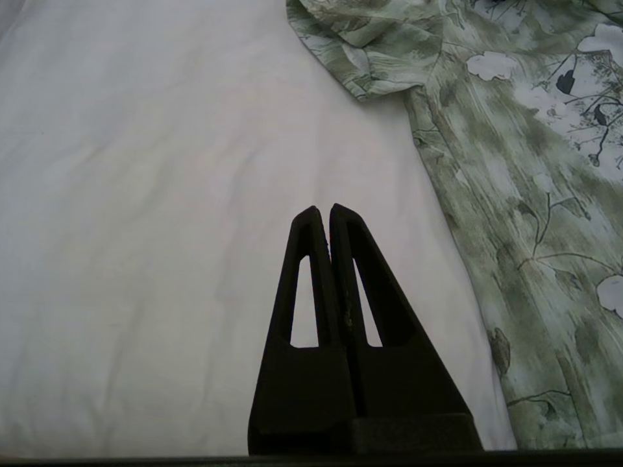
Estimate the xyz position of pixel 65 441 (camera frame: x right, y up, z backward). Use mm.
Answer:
(-167, -142, -272)

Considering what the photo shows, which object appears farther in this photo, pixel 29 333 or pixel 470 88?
pixel 470 88

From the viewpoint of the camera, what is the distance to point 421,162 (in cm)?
35.5

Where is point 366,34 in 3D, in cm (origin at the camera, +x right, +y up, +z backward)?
(5.2, 19.0, -40.3)

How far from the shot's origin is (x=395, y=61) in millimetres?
388

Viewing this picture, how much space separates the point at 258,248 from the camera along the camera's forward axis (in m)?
0.320

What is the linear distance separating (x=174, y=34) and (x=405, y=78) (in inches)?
9.07

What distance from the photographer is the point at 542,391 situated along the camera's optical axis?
0.928 ft

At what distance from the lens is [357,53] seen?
0.404m

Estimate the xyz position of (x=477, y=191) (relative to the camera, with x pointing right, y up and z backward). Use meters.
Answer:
(0.131, 0.033, -0.337)

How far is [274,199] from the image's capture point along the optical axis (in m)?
0.338

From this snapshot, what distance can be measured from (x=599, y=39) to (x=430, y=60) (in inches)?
6.49

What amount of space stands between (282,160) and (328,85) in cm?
9.2

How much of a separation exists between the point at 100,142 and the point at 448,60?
0.322 m

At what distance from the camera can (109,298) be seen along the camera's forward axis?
0.301 m

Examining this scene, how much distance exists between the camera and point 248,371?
286mm

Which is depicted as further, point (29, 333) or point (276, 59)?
point (276, 59)

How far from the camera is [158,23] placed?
0.418m

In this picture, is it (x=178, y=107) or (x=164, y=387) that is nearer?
(x=164, y=387)

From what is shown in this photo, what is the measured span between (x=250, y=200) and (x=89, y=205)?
13.2 cm

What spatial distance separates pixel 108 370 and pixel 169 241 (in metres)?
0.101
